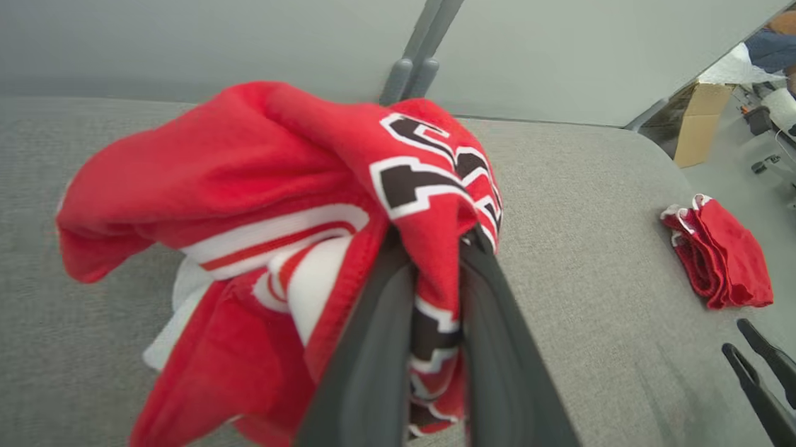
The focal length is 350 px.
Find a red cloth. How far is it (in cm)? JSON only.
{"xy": [718, 250], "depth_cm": 38.9}
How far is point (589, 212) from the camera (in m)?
0.380
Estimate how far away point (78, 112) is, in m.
0.233
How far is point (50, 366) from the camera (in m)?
0.161
